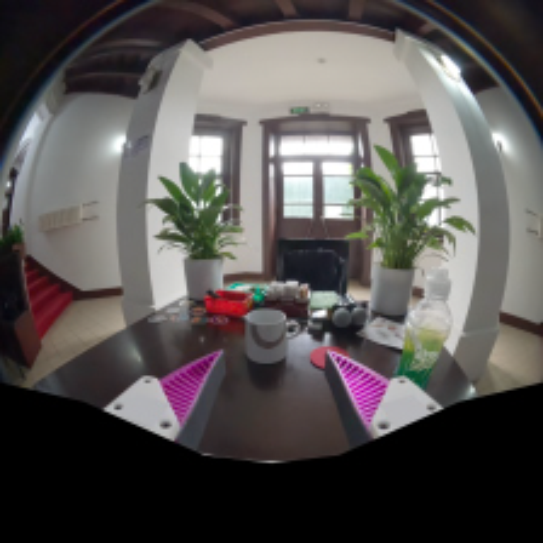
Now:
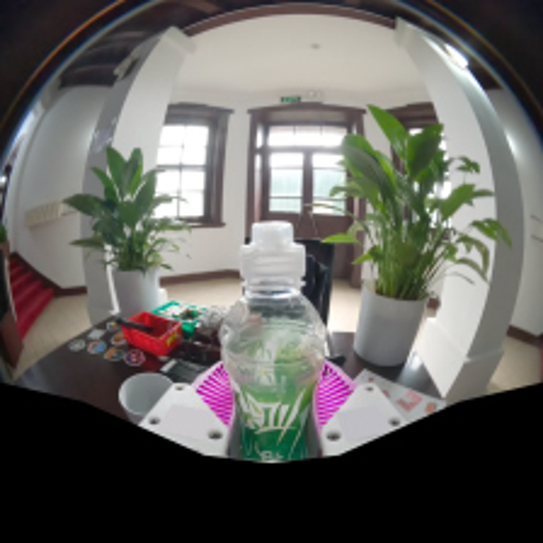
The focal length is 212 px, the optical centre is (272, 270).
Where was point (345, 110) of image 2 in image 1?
[350, 120]
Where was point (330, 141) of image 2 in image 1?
[338, 150]
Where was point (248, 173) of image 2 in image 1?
[263, 181]
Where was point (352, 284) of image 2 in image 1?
[362, 283]
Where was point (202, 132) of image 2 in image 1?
[217, 142]
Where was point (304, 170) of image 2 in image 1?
[314, 178]
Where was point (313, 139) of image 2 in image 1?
[322, 148]
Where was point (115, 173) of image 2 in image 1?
[185, 182]
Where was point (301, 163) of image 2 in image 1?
[311, 171]
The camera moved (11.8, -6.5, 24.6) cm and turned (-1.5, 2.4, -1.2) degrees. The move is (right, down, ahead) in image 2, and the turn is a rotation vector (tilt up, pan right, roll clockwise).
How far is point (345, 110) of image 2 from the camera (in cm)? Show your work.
In image 1: (350, 120)
Lens distortion: too large to triangulate
Depth by eye ~ 248.8 cm
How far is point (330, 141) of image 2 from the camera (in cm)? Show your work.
In image 1: (338, 150)
Lens distortion: too large to triangulate
Depth by eye ~ 304.1 cm
